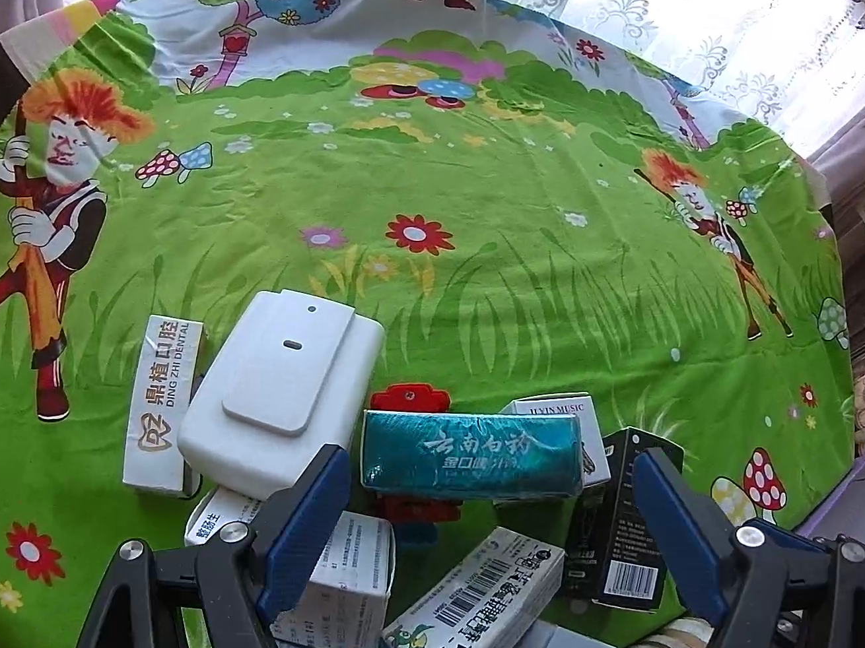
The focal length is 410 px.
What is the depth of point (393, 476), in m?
0.117
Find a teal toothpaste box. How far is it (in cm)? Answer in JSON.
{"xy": [471, 454], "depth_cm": 12.0}
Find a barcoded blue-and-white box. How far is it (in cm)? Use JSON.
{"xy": [478, 615], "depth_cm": 11.5}
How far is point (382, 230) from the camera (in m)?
0.232
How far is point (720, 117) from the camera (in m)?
0.470
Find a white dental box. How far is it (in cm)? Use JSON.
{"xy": [164, 404], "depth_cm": 12.8}
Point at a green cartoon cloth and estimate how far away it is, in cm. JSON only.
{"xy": [498, 212], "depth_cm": 27.2}
